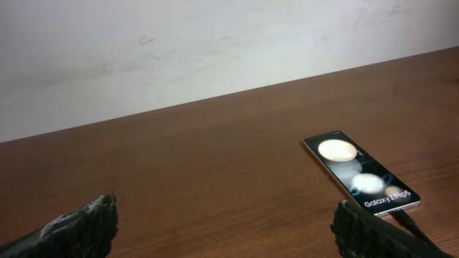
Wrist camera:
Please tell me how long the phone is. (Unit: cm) 16.6 centimeters.
